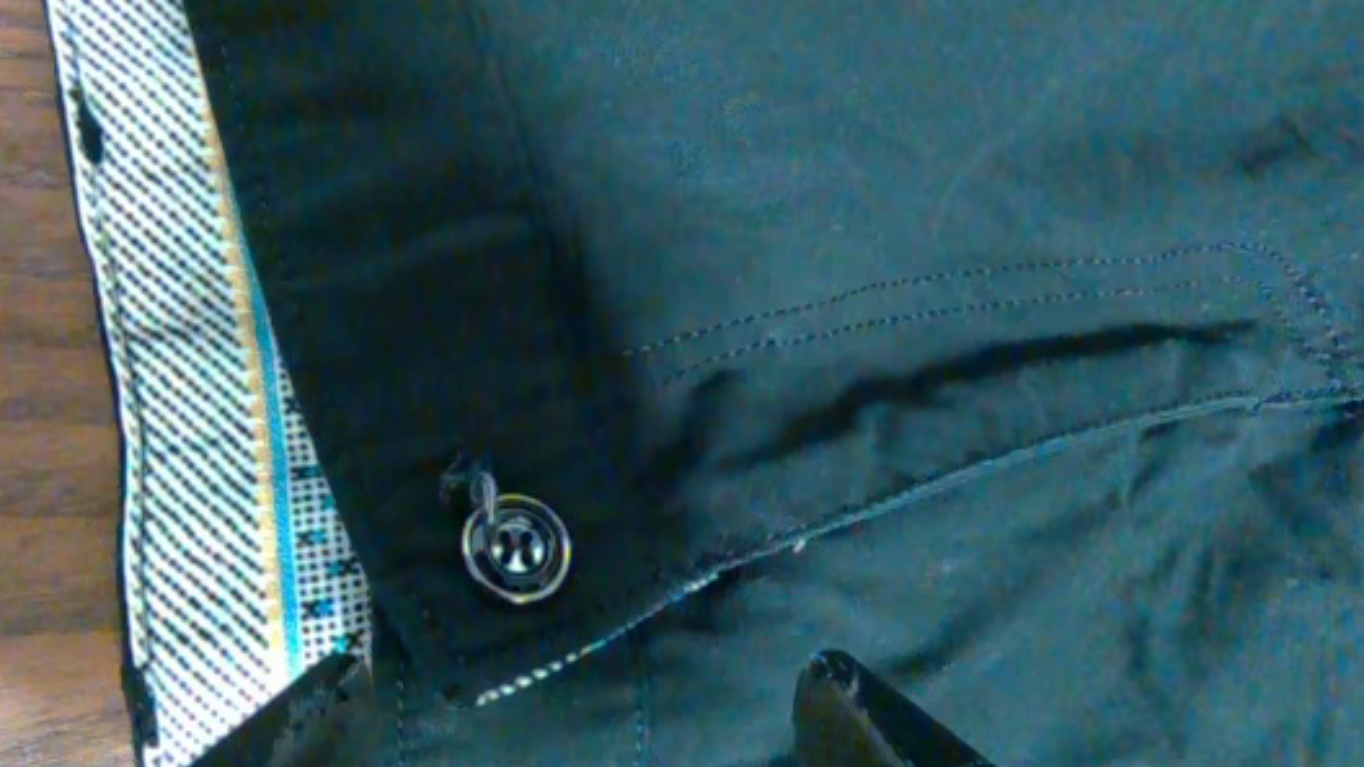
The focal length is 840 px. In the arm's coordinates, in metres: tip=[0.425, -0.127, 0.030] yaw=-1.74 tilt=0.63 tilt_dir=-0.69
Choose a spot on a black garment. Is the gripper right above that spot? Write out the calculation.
Black garment: at (858, 241)
Going straight down, the gripper lands at: (536, 659)
Error right in the image: about 0.063 m
Error up in the image: about 0.067 m
Image right, in the arm's axes = (cos(yaw), sin(yaw)) = (cos(-1.74), sin(-1.74)) = (-0.168, -0.986)
Image up, in the arm's axes = (-sin(yaw), cos(yaw)) = (0.986, -0.168)
Move = error right * image right + error up * image up = 0.063 * (-0.168, -0.986) + 0.067 * (0.986, -0.168) = (0.055, -0.073) m
Goal = tip + move = (0.425, -0.127) + (0.055, -0.073) = (0.480, -0.200) m
Distance to move = sqrt(0.055^2 + (-0.073)^2) = 0.091 m
Lined up (within 0.02 m)? 0.091 >= 0.02, so no
